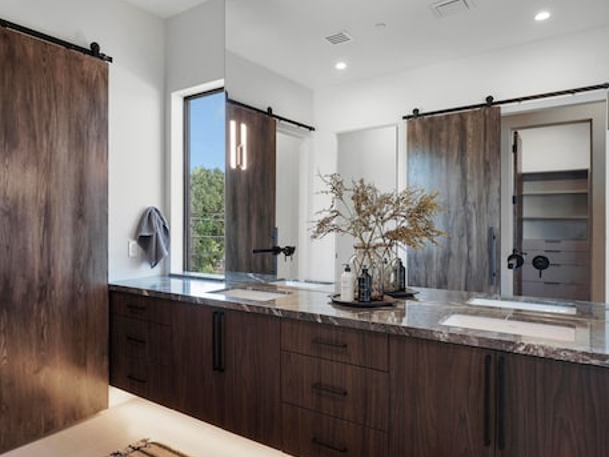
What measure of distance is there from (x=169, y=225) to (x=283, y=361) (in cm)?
170

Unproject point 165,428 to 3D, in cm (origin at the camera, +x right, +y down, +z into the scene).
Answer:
(-84, 121, 269)

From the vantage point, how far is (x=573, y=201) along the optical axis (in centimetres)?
196

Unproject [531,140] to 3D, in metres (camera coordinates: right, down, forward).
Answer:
(0.98, -0.39, 2.07)

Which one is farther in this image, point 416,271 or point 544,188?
point 416,271

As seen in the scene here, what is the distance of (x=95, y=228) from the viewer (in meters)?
2.77

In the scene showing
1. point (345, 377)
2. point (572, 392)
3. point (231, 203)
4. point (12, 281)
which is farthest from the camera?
point (231, 203)

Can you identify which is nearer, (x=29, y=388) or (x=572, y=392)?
(x=572, y=392)

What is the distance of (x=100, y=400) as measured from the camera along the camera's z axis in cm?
283

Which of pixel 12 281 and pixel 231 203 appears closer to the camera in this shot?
pixel 12 281

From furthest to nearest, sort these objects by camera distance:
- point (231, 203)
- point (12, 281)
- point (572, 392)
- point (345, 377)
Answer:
point (231, 203), point (12, 281), point (345, 377), point (572, 392)

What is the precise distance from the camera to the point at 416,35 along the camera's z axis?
229cm

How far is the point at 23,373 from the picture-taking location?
2.38 m

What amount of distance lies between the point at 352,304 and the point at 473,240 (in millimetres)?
643

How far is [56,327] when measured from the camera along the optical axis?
2561 mm

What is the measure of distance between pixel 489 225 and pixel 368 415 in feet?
3.30

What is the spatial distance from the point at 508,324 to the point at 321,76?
1.55m

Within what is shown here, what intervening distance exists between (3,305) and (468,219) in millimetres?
2437

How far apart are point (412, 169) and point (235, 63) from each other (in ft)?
4.80

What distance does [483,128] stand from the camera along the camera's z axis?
2176mm

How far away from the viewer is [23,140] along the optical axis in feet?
7.71

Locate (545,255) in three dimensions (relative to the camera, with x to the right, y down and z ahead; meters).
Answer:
(1.01, 0.11, 2.04)

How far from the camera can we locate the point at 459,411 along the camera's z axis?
1.72 m
